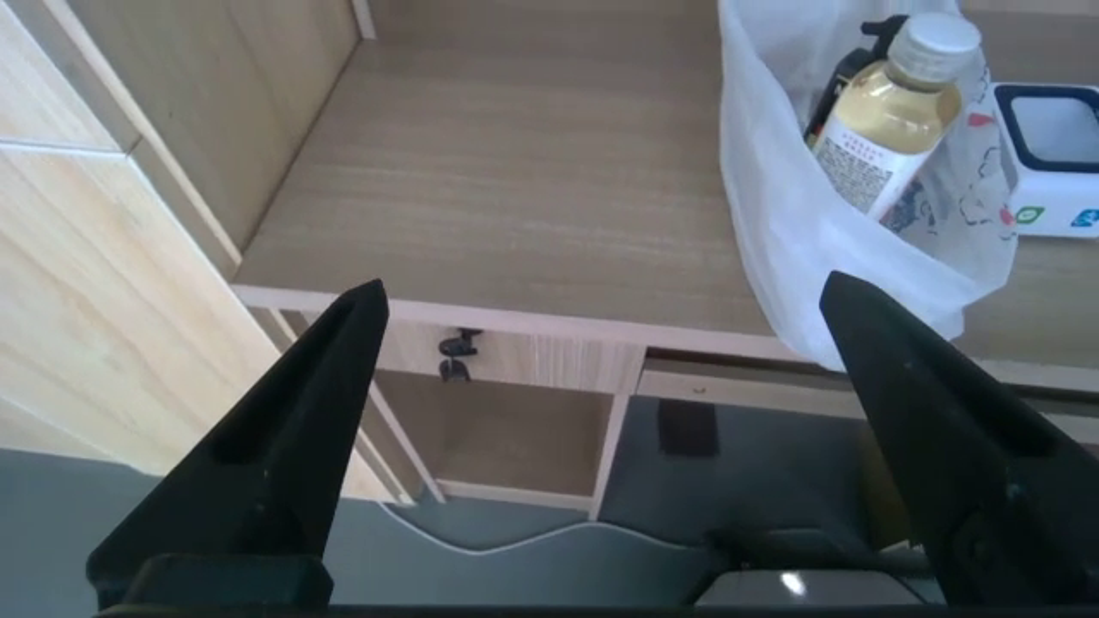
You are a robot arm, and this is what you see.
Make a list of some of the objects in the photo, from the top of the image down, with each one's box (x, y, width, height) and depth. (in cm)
white plastic bag: [720, 0, 297, 369], 36.4 cm
clear bottle: [814, 14, 167, 206], 32.1 cm
black bottle: [804, 14, 104, 134], 37.3 cm
white box: [993, 84, 106, 155], 43.2 cm

